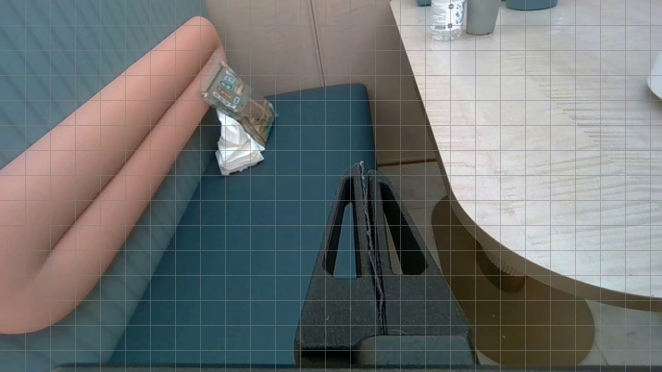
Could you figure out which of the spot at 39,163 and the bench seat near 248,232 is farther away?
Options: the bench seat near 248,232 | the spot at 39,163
the bench seat near 248,232
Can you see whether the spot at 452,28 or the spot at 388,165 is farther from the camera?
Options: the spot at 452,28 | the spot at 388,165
the spot at 388,165
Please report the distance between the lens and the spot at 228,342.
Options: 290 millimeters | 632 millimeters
632 millimeters
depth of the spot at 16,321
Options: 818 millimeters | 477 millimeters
477 millimeters
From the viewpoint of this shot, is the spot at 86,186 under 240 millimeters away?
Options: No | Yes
No
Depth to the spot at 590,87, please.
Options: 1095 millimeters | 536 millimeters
536 millimeters
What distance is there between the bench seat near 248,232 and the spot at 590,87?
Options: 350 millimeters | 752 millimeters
752 millimeters
